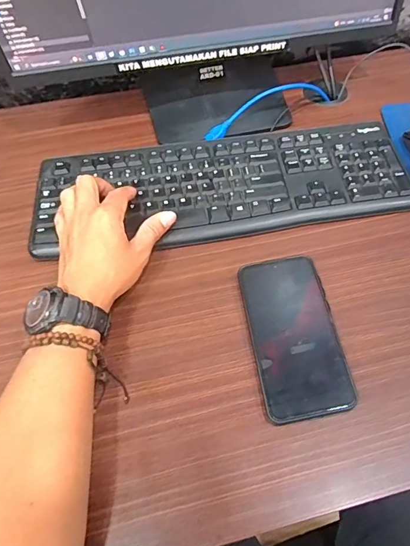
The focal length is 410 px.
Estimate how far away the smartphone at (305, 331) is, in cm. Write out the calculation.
Edges: (280, 258), (315, 418)
Physical size across the view ≈ 15.4 cm
Apparent size = √((315 - 280)² + (418 - 258)²) = 164 px
Distance from the camera = focal length × physical size / apparent size = 410 × 15.4 / 164 = 38.5 cm
